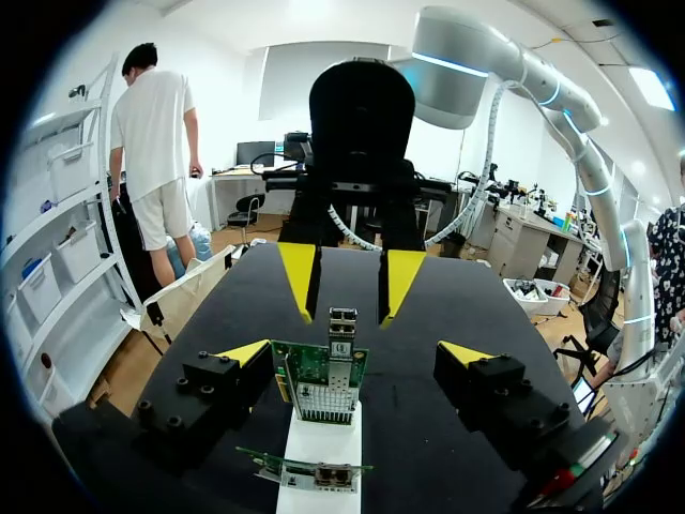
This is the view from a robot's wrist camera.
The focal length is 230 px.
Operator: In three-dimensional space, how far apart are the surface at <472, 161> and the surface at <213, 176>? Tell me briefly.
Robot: Approximately 323 centimeters.
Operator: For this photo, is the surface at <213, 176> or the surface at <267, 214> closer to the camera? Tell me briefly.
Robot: The surface at <213, 176> is closest.
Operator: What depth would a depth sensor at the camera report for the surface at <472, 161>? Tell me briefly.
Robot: It's roughly 246 centimeters from the lens.
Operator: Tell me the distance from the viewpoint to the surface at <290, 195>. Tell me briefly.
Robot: 286 centimeters or so.
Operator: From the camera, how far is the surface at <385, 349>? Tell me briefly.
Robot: 32 centimeters, roughly.
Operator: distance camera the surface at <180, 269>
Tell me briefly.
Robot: 141 centimeters from the camera.
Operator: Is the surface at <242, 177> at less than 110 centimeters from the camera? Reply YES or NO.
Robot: NO
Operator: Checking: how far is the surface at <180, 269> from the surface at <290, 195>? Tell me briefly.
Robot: Roughly 182 centimeters in a straight line.
